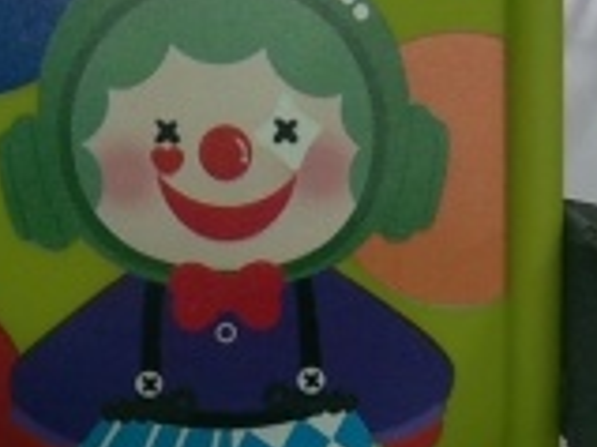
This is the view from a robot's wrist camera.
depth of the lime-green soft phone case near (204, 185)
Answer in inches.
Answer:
3.2in
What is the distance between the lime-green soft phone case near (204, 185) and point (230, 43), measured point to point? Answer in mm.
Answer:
14mm
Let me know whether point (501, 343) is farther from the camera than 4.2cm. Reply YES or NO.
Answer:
YES
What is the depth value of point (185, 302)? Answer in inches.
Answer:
3.3in
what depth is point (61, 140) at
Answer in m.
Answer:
0.079m
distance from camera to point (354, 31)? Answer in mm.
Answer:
82mm
